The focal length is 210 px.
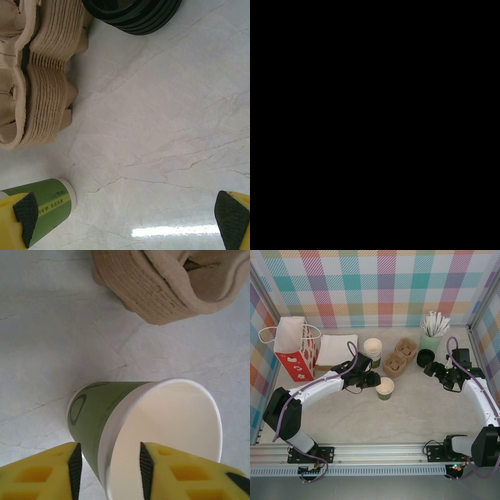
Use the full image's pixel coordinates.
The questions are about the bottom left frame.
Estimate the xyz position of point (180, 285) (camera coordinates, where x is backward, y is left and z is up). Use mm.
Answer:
(-130, -35, 56)

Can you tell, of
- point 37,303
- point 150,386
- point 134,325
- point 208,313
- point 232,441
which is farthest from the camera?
point 232,441

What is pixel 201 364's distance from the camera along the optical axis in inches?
11.62

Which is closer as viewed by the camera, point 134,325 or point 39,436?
point 39,436

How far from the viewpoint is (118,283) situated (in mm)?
149

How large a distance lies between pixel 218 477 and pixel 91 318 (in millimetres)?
174

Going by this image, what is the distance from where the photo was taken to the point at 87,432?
124mm

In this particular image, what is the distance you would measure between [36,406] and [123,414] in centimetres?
11.2

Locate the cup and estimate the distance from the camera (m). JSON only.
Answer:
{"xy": [169, 429], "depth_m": 0.168}

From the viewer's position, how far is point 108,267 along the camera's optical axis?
143mm

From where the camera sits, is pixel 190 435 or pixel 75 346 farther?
pixel 75 346

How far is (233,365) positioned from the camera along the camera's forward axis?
0.338 m

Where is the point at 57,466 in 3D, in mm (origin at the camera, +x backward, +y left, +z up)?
(-66, 22, -30)

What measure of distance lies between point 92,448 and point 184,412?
7.3cm

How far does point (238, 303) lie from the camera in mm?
334

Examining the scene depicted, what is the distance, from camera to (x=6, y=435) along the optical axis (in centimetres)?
16.4

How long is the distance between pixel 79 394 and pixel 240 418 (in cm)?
30.0

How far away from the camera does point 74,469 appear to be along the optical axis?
75 mm
